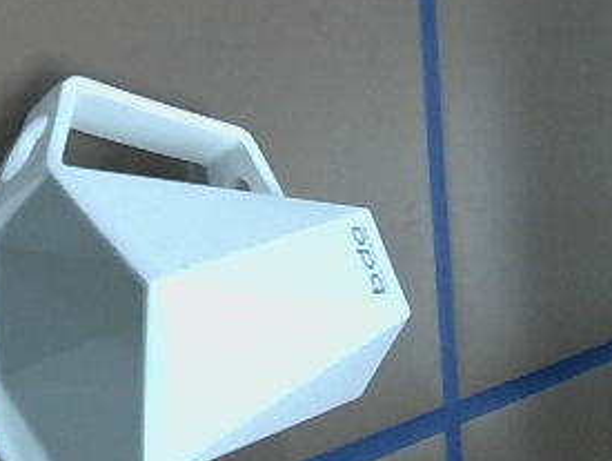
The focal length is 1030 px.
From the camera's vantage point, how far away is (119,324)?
0.227m

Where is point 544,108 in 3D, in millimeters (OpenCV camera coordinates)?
(103, -54, 466)

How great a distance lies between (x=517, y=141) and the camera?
1.484ft

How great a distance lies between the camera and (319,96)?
0.365 metres

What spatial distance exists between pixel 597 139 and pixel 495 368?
0.125 m

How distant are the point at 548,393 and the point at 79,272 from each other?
0.295 meters

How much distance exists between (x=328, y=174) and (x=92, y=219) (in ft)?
0.499

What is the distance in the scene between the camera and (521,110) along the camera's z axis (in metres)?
0.454

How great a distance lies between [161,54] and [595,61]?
9.99 inches

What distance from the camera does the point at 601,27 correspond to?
497 millimetres

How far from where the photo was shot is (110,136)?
11.53 inches

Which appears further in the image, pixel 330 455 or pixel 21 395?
pixel 330 455

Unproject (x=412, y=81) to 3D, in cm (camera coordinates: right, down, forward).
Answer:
(4.1, -5.7, 40.1)

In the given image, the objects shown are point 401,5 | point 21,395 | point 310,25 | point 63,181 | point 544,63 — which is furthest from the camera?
point 544,63

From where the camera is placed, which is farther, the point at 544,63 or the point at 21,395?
the point at 544,63

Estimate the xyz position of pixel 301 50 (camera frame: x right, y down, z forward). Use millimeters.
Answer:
(-1, -63, 357)

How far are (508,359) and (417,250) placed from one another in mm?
78

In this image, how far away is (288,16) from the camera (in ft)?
1.154

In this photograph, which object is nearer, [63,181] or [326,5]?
[63,181]

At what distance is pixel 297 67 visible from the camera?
35.6 cm

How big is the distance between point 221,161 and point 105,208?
84 mm

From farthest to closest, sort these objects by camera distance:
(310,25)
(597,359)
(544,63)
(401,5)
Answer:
(597,359) > (544,63) > (401,5) > (310,25)

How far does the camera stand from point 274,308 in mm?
253
